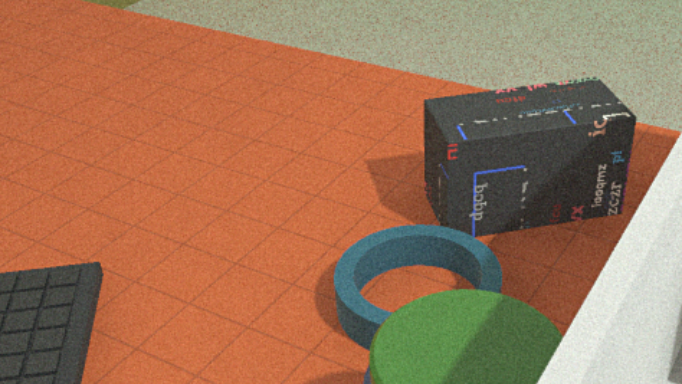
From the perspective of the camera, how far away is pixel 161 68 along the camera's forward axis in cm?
82.3

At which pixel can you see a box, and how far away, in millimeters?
[527, 156], 532 millimeters

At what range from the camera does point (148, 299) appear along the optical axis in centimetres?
53.0

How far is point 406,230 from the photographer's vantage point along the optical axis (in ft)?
1.743

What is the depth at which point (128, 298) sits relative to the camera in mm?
532

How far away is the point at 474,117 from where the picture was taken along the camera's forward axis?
542 mm

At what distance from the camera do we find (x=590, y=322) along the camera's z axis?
23.7cm

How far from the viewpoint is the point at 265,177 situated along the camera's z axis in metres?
0.643
